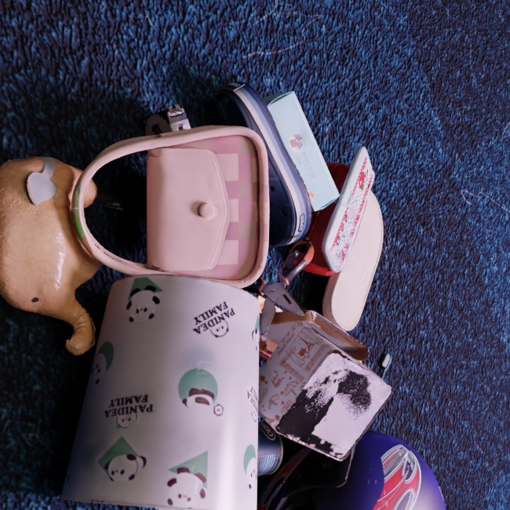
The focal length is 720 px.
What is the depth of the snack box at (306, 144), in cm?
106.0
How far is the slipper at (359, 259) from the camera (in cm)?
120.1
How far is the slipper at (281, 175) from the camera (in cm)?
102.7
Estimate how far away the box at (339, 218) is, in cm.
112.8
